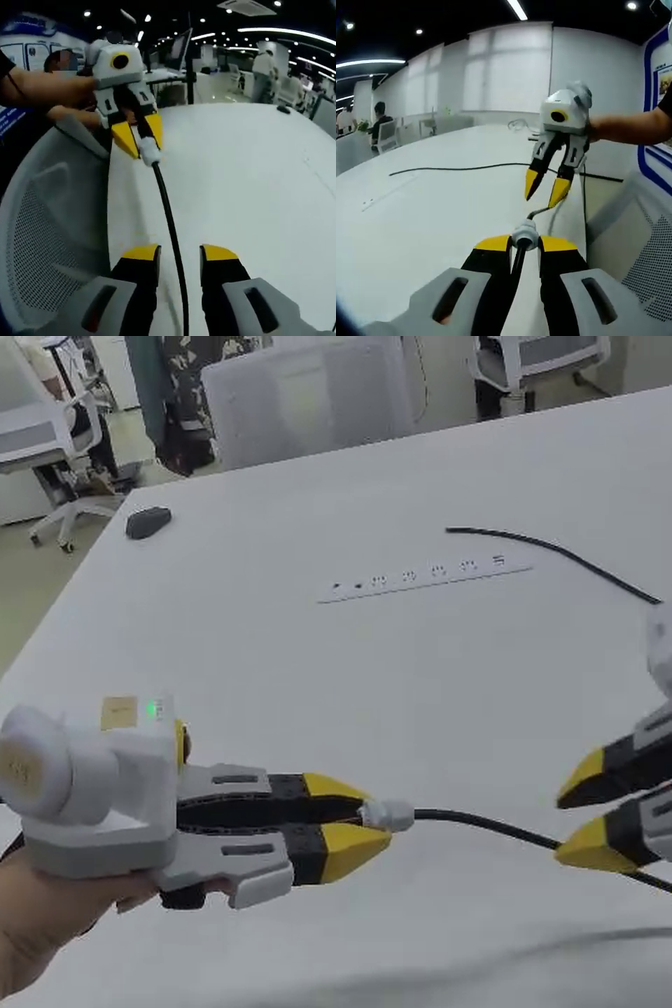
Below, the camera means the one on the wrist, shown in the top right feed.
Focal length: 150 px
Along the camera's viewing axis, the gland at (524, 234) is 0.11 meters out.
The Euclidean distance from pixel (617, 89) to the gland at (524, 234) measures 2.52 meters.
From the viewpoint of this photo, pixel (553, 119) is 0.21 meters away.
